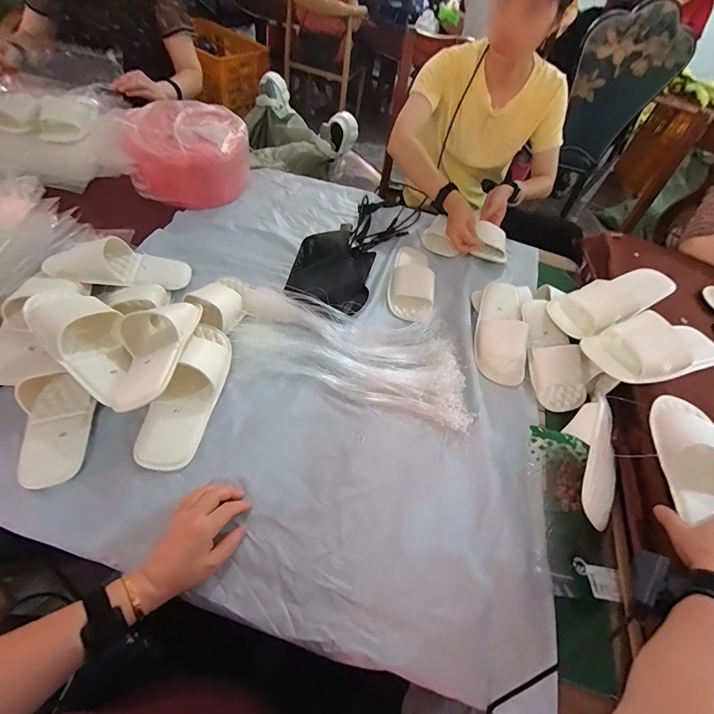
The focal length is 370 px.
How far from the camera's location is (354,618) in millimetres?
462

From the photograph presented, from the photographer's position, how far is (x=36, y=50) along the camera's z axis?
109.5 centimetres

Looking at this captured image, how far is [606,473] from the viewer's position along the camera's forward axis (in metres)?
0.565

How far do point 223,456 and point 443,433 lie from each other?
0.346 m

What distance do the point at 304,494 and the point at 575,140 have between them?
2.191 m

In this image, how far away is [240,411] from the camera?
60.5 centimetres

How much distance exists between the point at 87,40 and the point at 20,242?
2.878 feet

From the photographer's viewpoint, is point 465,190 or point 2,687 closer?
point 2,687

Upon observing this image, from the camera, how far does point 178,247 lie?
2.764 ft

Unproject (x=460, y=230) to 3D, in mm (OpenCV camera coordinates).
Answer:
(224, -274, 810)

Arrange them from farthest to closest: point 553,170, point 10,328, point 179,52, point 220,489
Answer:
point 179,52 → point 553,170 → point 10,328 → point 220,489

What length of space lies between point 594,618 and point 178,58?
1.748 meters

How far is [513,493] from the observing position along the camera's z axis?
56.7 cm

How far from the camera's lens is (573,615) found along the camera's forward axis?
494 mm

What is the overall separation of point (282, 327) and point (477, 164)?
812 mm

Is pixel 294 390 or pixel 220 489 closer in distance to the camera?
pixel 220 489

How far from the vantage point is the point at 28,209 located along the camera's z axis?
73.2 cm

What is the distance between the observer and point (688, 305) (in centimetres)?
76.2

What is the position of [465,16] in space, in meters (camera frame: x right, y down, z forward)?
(0.568, -1.781, 1.957)

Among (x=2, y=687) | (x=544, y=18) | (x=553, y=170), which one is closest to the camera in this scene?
(x=2, y=687)

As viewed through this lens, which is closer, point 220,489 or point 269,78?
point 220,489

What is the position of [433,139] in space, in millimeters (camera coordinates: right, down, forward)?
(213, -606, 1043)

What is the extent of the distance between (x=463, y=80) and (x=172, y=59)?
95.9 centimetres
